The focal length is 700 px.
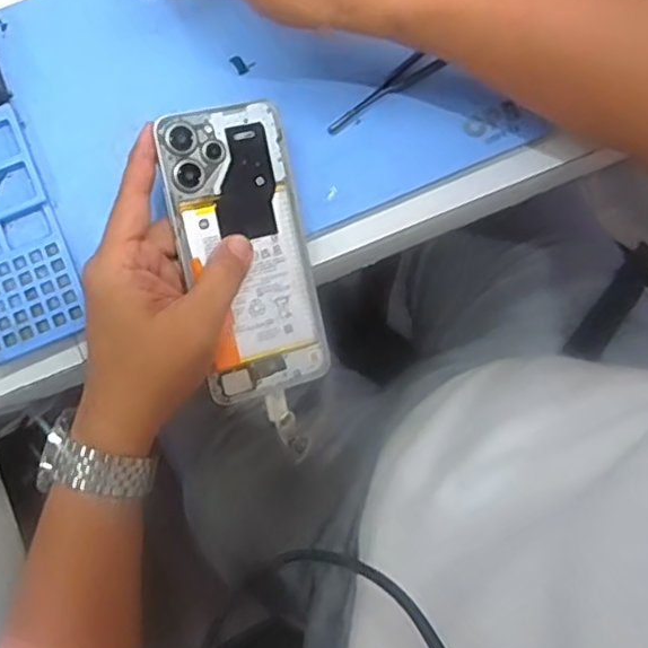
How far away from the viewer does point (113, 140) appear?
0.426 m

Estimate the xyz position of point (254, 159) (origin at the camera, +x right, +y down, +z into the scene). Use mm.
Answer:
(-42, -96, 396)

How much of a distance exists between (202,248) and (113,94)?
0.132 m

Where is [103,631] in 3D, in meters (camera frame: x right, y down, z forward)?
(-0.118, 0.159, 0.375)

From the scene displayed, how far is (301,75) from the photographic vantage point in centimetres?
43.5

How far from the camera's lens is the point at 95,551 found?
38.3 centimetres

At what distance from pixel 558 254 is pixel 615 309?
0.210ft

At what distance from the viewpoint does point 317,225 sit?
430 millimetres

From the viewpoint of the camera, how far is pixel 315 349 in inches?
16.74

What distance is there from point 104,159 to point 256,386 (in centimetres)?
17.2

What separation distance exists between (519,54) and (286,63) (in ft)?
0.485

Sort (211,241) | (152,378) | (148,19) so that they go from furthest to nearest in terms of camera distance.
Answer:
(148,19), (211,241), (152,378)

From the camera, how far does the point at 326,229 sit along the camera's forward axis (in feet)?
1.421

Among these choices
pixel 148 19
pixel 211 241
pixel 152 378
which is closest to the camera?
pixel 152 378

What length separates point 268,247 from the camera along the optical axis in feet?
1.330

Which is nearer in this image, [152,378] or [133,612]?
[152,378]

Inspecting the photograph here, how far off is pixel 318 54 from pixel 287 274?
147 mm

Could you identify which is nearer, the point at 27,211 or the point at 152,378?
the point at 152,378

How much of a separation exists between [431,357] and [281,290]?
0.892ft

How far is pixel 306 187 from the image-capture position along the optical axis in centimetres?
42.7

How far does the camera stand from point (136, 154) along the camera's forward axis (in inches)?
14.51

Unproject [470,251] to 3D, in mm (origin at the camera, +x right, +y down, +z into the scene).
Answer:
(131, -71, 666)
